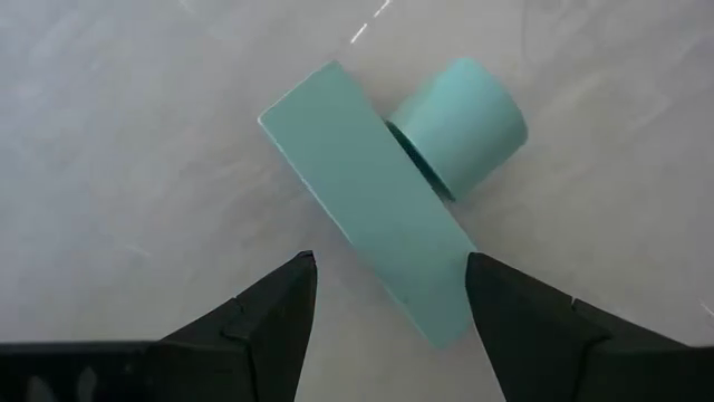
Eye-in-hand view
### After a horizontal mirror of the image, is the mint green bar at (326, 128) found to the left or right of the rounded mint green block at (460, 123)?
right

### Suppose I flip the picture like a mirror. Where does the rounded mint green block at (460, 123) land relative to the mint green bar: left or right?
left

